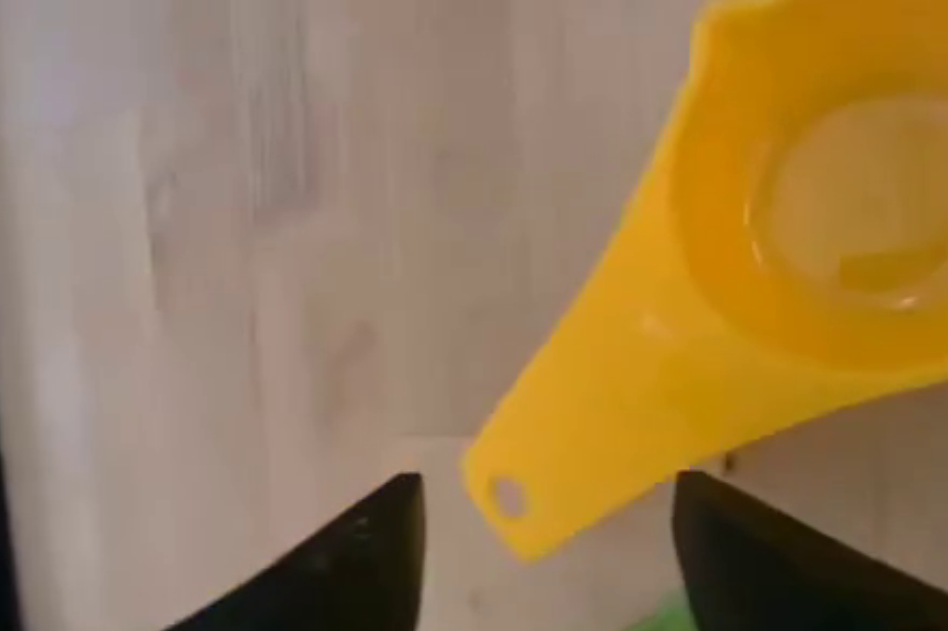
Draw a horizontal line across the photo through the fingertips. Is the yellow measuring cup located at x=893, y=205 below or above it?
In the photo, the yellow measuring cup located at x=893, y=205 is above the fingertips.
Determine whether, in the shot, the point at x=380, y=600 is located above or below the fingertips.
The point at x=380, y=600 appears below the fingertips in the shot.
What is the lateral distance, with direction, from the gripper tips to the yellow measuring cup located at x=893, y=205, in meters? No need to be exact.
The left-right offset of the yellow measuring cup located at x=893, y=205 with respect to the end effector is 0.06 m right.
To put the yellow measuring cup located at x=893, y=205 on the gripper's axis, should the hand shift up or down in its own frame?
In the gripper frame, pointing straight at the yellow measuring cup located at x=893, y=205 requires the gripper to move up.
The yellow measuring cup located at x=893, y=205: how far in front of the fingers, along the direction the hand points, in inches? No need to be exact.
For the fingertips to be even with the yellow measuring cup located at x=893, y=205, the arm must advance 1 in.
